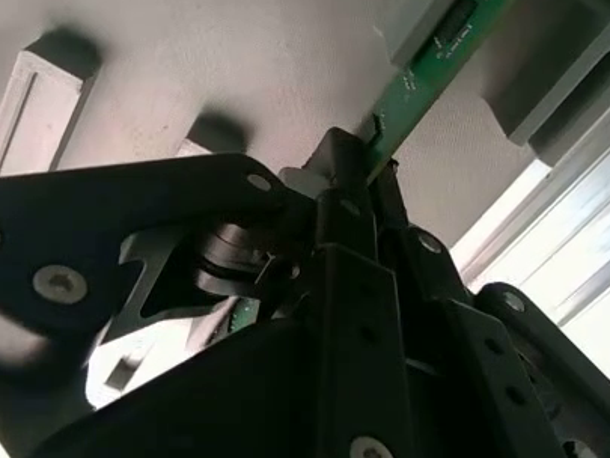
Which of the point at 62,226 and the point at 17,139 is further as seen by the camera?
the point at 17,139

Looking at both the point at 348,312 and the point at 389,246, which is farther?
the point at 389,246

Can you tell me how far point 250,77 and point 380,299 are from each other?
0.09m

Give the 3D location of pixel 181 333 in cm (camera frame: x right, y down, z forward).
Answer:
(-4.7, 3.9, 22.8)

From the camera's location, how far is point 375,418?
0.07 meters

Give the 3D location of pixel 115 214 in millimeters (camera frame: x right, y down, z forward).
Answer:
(-29, -2, 91)

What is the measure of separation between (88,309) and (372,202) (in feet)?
0.28

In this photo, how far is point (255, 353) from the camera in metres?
0.08

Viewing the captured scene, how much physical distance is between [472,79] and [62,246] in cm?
12.0

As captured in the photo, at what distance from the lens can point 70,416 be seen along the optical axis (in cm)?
7.3

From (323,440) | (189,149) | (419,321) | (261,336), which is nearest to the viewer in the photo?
(323,440)

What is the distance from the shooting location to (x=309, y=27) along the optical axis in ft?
0.51

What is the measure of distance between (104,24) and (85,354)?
4.42 inches

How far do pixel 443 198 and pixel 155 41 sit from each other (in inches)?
3.76

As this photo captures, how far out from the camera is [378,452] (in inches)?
2.67

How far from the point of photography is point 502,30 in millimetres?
153

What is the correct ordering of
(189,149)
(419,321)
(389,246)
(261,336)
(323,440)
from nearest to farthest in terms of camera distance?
(323,440), (261,336), (419,321), (389,246), (189,149)

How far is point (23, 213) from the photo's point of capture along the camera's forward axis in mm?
82

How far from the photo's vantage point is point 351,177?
0.14 meters

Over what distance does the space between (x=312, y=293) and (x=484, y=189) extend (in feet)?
0.34

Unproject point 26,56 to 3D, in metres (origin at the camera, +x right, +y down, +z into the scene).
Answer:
(-0.072, -0.045, 0.153)

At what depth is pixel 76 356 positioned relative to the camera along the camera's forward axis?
2.89 inches

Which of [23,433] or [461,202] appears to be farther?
[461,202]
